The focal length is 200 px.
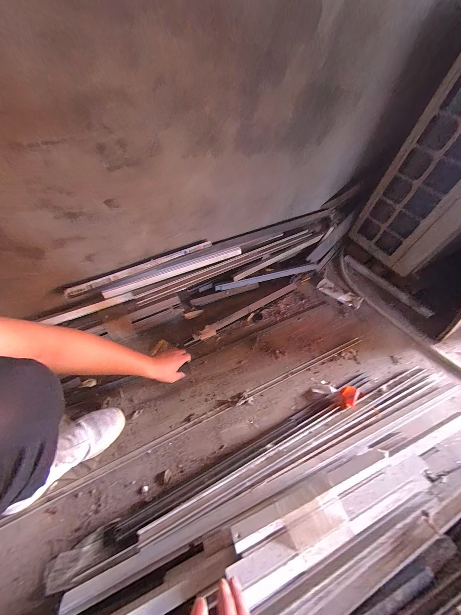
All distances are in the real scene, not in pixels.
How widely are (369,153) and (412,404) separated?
926 mm

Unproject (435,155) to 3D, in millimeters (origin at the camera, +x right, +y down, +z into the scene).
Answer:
(665, -491, 663)

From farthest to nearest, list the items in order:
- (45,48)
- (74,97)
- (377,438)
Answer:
(377,438), (74,97), (45,48)

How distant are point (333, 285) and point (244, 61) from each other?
0.77 meters

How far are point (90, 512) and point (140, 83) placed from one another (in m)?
0.91

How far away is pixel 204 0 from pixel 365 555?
1.05 meters

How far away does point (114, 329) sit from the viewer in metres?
0.65

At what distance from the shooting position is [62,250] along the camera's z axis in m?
0.55

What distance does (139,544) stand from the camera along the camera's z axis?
1.397 ft

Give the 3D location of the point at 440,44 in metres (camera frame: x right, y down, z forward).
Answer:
(0.599, -0.751, 0.584)

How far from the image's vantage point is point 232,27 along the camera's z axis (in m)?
0.41

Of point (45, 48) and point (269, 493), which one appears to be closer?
point (45, 48)

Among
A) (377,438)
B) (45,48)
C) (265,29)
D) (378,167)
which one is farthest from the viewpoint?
(378,167)

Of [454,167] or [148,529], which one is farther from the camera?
[454,167]

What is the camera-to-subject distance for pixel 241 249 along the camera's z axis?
2.667 ft

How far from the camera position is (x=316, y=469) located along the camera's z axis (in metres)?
0.52

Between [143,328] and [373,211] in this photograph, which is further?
[373,211]

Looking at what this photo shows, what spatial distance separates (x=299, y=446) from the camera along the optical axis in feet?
1.81

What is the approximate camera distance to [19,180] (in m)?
0.41

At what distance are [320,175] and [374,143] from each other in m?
0.23

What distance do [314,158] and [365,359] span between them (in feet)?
2.41

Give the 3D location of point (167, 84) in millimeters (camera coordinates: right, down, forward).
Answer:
(-119, -421, 386)

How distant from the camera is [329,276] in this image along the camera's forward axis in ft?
3.08
